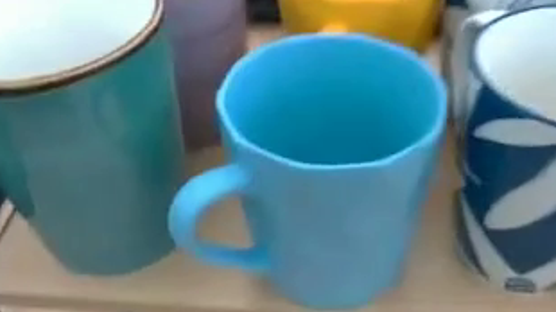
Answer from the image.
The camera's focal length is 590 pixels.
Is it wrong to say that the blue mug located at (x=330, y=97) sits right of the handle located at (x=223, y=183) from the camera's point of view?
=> No.
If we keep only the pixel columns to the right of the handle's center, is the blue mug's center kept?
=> Yes.
